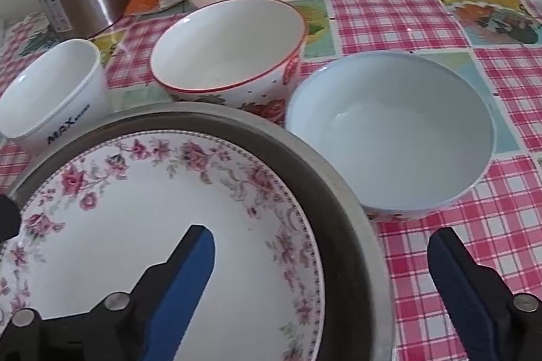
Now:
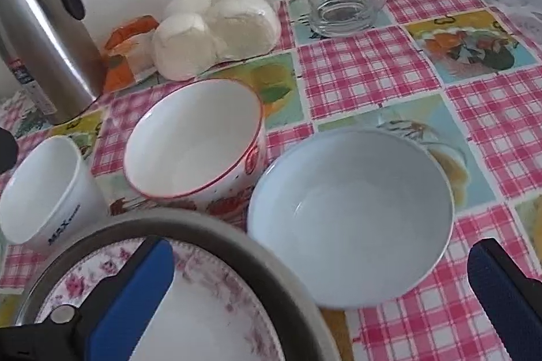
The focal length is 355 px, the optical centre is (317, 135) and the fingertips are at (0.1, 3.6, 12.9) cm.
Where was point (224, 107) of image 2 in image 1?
[265, 21]
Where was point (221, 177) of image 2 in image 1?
[258, 77]
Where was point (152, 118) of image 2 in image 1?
[189, 23]
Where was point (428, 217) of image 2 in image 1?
[466, 144]
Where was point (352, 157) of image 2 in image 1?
[394, 80]
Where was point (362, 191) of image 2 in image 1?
[403, 113]
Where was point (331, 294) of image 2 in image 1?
[370, 197]
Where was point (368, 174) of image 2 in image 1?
[409, 98]
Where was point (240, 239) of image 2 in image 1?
[280, 134]
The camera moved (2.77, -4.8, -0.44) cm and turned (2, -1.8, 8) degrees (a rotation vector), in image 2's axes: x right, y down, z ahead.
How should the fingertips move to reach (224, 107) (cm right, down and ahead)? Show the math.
Match in image 1: (265, 21)
Lens distortion: small
Without the rotation = (265, 21) rotated by (-2, 1.8, -8) degrees = (263, 42)
Shift in y = 42 - 107 = -65 px
Pixels from centre = 42 - 135 = -93 px
Depth = (focal length * move down - pixels from centre * move ahead) / shift = (355 * (-4.8) - (-93) * (-0.44)) / (-65) = (-1704 - 40.92) / (-65) = -1744.92 / (-65) = 26.8 cm
Right of the camera ≈ -7.2 cm
Down from the camera ≈ -2.1 cm
From the fingertips = (right, down, depth) - fingertips = (-7.2, -2.1, 26.8) - (0.1, 3.6, 12.9) = (-7.3, -5.7, 13.9) cm
Between the fingers? no
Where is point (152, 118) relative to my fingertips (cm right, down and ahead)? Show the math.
Match in image 1: (189, 23)
Lens distortion: too large to triangulate
Depth by eye ≈ 26.7 cm
Right of the camera ≈ -13.5 cm
Down from the camera ≈ -1.4 cm
From the fingertips = (right, down, depth) - fingertips = (-13.5, -1.4, 26.7) - (0.1, 3.6, 12.9) = (-13.6, -5.0, 13.8) cm
Between the fingers? no
